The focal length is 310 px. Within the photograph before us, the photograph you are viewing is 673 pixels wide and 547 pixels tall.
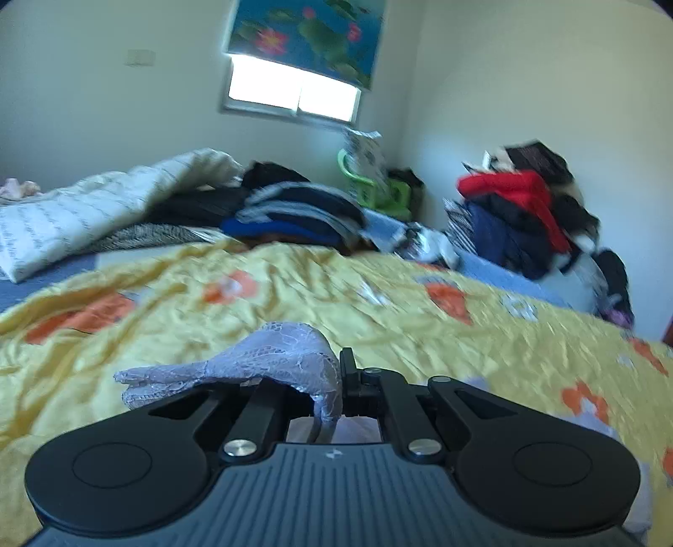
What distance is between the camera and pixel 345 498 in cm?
4.7

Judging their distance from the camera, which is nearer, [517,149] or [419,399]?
[419,399]

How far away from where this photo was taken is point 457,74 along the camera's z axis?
204.9cm

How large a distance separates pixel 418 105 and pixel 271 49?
4.618ft

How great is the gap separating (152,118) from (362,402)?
6.233ft

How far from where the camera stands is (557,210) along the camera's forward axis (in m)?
1.311

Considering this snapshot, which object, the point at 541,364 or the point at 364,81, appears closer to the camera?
the point at 541,364

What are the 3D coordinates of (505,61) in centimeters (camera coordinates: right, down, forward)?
(132.4, -166.4, 169.4)

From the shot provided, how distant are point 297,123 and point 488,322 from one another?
1.935m

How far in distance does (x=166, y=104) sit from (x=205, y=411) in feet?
6.255

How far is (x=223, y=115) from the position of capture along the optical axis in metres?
1.648

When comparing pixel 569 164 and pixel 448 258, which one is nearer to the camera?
pixel 448 258

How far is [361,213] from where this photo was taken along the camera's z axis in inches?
27.56

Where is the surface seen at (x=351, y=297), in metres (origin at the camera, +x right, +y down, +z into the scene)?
(0.030, 0.028, 0.495)

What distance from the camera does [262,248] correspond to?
528mm

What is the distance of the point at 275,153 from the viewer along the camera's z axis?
1.970 meters

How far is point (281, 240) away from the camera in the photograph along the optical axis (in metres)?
0.639
